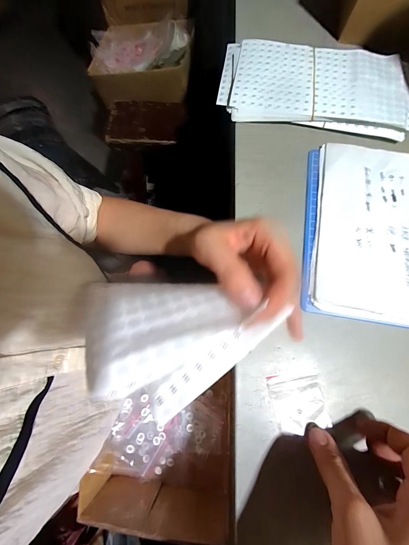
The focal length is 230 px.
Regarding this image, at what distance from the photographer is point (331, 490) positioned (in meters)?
0.172

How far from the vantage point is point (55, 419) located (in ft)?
0.754

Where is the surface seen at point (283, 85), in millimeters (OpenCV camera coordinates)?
(105, -250, 297)

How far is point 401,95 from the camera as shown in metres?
0.296

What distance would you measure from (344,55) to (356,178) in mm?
184

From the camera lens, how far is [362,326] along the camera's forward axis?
9.69 inches

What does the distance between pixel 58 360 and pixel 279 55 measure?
1.530ft

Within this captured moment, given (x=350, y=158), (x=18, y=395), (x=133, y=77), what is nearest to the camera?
(x=18, y=395)

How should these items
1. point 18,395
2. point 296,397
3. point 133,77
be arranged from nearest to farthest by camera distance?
1. point 18,395
2. point 296,397
3. point 133,77

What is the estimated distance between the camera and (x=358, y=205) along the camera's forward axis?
27.2 centimetres

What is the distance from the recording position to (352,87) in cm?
29.2

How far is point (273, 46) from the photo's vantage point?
31.2cm

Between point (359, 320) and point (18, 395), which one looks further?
point (359, 320)

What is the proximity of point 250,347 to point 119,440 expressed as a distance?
28.2cm

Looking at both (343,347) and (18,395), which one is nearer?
(18,395)

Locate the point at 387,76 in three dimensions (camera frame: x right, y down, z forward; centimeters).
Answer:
(24.5, -26.3, 29.8)

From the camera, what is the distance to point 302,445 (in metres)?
0.240

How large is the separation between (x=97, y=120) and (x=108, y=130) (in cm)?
80.9

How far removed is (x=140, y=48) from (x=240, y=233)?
914 mm

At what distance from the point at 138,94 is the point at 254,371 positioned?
0.872 metres

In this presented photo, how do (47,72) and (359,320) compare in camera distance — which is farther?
(47,72)

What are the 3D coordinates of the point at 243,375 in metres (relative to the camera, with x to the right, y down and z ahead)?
(0.039, 0.100, 0.233)

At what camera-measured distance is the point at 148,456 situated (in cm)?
33.1
